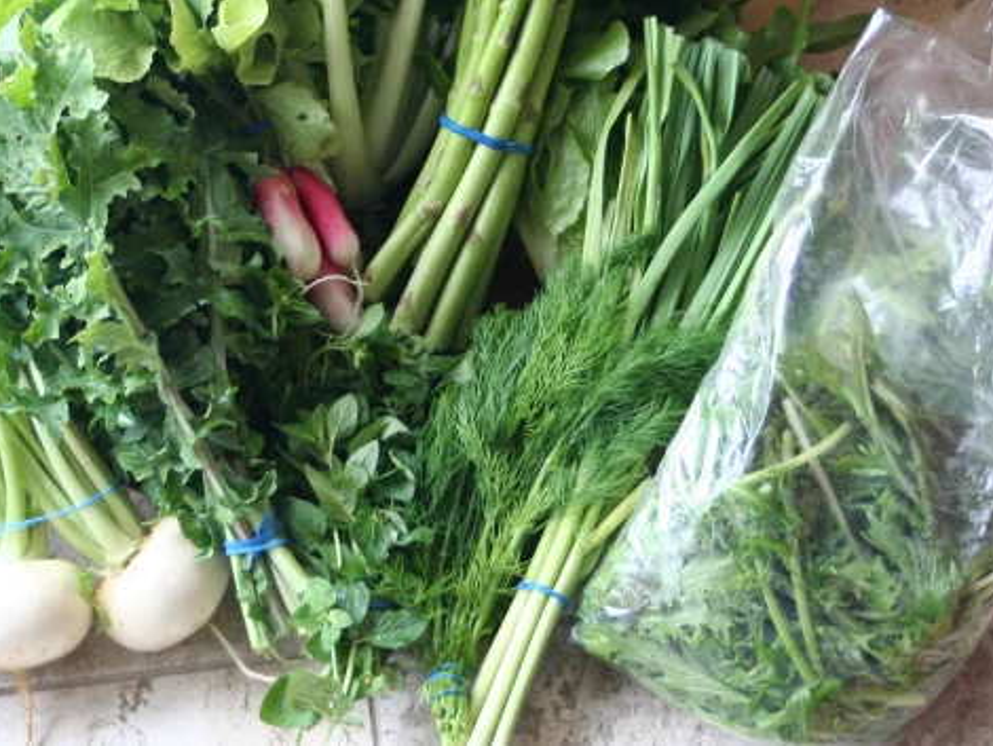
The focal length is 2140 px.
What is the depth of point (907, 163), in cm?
77.5
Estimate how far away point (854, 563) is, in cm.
72.0
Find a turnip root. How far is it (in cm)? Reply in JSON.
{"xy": [11, 611], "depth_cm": 77.2}
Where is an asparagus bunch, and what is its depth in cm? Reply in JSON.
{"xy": [499, 3], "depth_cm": 82.2}
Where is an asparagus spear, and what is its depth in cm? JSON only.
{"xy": [520, 66], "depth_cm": 81.4}
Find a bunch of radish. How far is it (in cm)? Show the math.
Position in the image: (315, 241)
Edges: (279, 170), (353, 330)
Apparent size = √((353 − 279)² + (330 − 170)²) = 176 px
Physical size ≈ 6.7 cm
Depth = focal length × physical size / apparent size = 2140 × 6.7 / 176 = 81.5 cm
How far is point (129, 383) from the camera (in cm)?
74.0
